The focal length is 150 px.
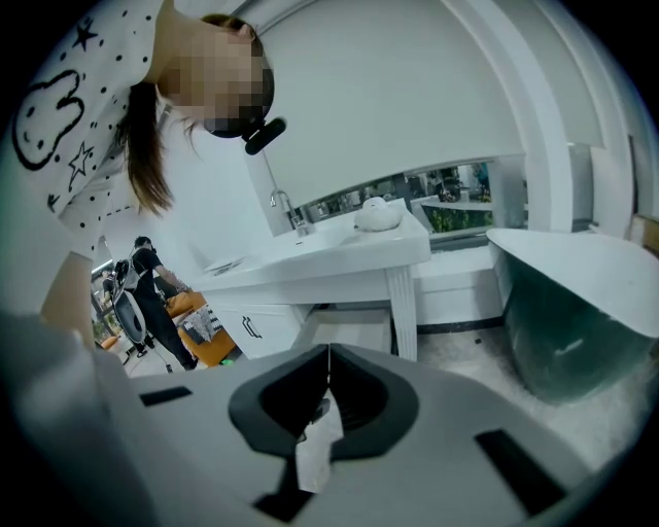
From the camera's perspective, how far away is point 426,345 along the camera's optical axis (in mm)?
778

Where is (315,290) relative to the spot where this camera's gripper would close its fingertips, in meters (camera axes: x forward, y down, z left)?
(0.257, 0.007, 0.026)

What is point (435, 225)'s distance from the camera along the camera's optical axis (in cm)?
130.9

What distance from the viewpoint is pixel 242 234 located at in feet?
3.43

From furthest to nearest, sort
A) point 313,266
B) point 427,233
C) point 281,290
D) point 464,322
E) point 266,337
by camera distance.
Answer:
point 464,322, point 266,337, point 281,290, point 313,266, point 427,233

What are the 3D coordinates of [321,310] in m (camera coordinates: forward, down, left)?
(0.514, 0.153, 0.026)

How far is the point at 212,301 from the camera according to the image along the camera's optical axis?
2.148ft

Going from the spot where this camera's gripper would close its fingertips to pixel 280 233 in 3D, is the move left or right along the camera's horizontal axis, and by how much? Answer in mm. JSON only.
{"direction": "left", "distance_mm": 326}

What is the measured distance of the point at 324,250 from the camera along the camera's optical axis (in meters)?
0.27

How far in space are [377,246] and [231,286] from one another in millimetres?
455

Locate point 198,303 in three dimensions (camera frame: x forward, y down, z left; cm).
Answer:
(121.9, 36.7, 128.3)

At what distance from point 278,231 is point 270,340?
69.1cm

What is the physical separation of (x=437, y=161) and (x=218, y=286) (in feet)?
3.66

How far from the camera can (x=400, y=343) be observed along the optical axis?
1.128 ft

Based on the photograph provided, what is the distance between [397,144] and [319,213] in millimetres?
960

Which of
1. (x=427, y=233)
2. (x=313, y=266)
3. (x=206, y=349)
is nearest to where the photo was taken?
(x=427, y=233)

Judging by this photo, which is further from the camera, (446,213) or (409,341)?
(446,213)

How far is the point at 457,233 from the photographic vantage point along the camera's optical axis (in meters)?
0.97

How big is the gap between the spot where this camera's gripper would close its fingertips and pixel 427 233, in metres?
0.21

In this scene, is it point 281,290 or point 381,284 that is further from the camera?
point 281,290

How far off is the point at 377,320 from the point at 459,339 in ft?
2.49

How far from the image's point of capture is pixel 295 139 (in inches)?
30.82

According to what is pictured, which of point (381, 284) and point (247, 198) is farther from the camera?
point (247, 198)

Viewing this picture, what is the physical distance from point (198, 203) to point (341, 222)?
137.6 cm

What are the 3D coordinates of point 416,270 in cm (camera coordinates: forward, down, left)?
(78.2, 2.5, -47.9)

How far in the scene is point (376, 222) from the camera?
40.2 centimetres

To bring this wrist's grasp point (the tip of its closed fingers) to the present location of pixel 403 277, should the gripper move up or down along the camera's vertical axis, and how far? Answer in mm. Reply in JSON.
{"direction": "up", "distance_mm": 31}
